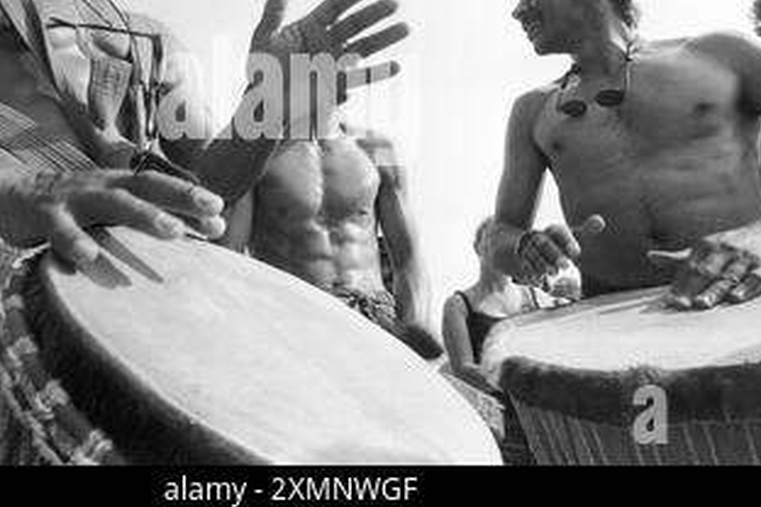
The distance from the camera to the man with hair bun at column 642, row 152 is 8.4 feet.
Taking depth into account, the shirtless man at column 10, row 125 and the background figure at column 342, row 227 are 6.4 feet apart.
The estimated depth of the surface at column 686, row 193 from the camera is 8.2 feet.
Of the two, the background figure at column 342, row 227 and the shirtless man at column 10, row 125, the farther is the background figure.
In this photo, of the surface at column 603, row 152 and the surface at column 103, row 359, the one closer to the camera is the surface at column 103, row 359.
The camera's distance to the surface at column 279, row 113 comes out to 6.5 feet.
